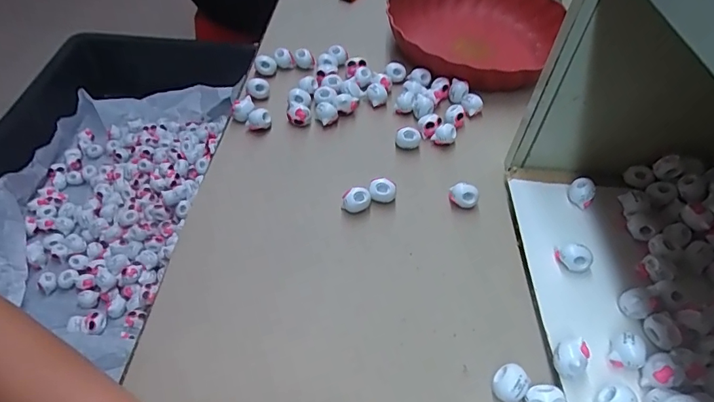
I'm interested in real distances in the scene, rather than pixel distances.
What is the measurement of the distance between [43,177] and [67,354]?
0.622 m

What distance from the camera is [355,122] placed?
0.510 m

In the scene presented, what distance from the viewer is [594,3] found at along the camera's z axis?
33.4 centimetres

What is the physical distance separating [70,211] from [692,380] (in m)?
0.802

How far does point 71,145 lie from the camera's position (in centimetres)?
85.9

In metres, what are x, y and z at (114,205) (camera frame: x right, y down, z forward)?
(-0.373, 0.007, 0.701)

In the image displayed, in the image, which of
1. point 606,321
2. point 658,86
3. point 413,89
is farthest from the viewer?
point 413,89

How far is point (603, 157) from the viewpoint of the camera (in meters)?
0.442

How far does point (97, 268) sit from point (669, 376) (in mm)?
662

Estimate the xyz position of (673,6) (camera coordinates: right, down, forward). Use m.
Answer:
(0.251, -0.154, 0.361)

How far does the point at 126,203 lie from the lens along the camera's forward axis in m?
0.711

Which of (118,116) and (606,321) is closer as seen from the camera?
(606,321)

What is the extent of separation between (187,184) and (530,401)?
0.569 m

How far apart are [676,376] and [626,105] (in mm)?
228

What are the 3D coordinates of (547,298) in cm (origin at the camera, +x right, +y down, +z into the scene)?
(14.9, 7.7, 35.6)

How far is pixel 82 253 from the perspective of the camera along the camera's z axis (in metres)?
0.658

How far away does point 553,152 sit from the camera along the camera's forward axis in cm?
44.0

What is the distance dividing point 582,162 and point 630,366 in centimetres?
20.3

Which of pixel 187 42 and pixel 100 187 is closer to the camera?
pixel 100 187

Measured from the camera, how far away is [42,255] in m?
0.669

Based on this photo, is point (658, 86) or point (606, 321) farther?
point (658, 86)

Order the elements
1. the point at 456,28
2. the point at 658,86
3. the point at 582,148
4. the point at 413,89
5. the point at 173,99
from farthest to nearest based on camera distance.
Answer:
the point at 173,99, the point at 456,28, the point at 413,89, the point at 582,148, the point at 658,86

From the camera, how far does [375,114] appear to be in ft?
1.715
